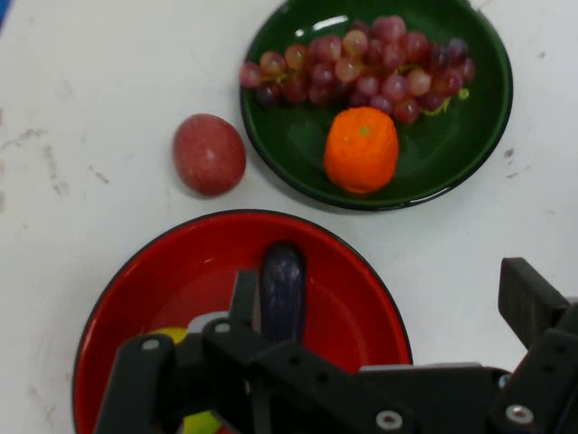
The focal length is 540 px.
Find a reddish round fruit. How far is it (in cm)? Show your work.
Location: (208, 153)
Opposite edges: (209, 114), (209, 196)
Span in pixels = 196 − 114 = 82 px
True span ≈ 6.5 cm
Depth = focal length × true span / span in pixels = 540 × 6.5 / 82 = 42.8 cm
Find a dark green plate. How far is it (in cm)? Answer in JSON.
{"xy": [289, 135], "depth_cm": 47.0}
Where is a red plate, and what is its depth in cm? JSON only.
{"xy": [162, 261], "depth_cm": 42.6}
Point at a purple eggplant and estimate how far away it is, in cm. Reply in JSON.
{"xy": [283, 289], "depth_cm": 39.2}
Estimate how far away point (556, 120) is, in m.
0.46
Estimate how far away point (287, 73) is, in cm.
46.5
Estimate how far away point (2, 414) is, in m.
0.43
